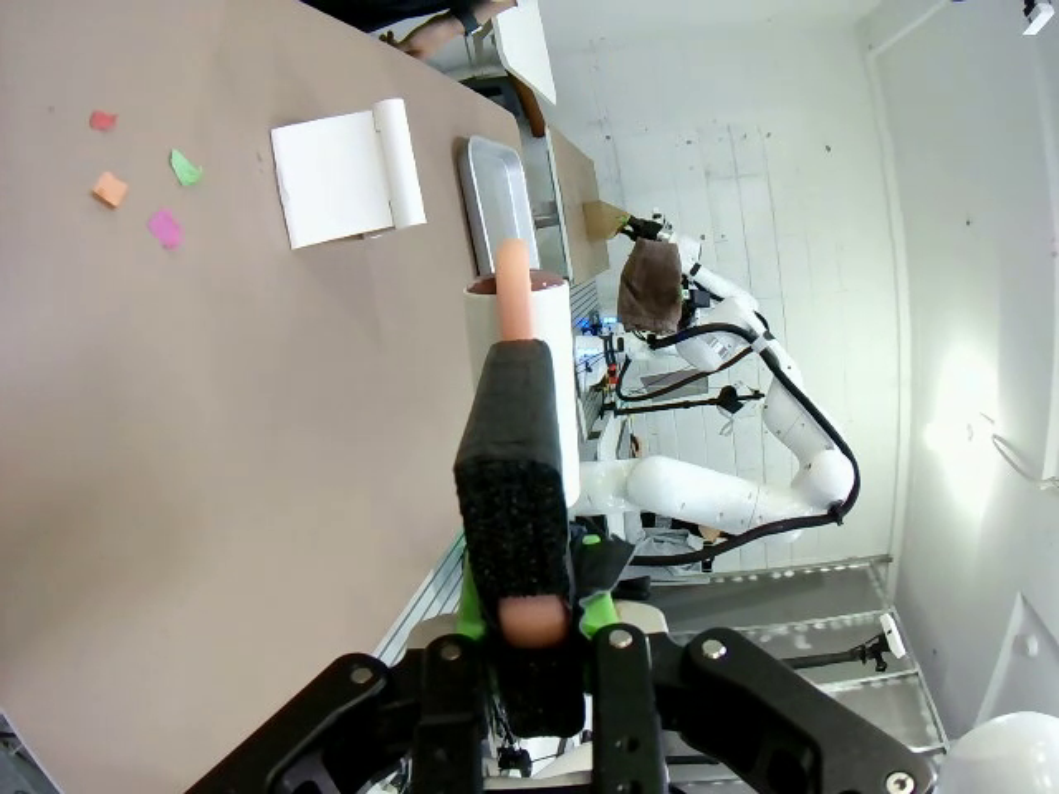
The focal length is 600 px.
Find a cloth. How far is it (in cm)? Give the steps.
Location: (649, 290)
Edge pixels: (649, 240), (649, 331)
Span in the image = 331 - 240 = 91 px
Physical span ≈ 16.0 cm
Distance from the camera = focal length × physical span / span in the image = 600 × 16.0 / 91 = 105.5 cm
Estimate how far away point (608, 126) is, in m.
3.581
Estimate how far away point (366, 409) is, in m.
0.535
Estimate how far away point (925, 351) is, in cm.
316.8
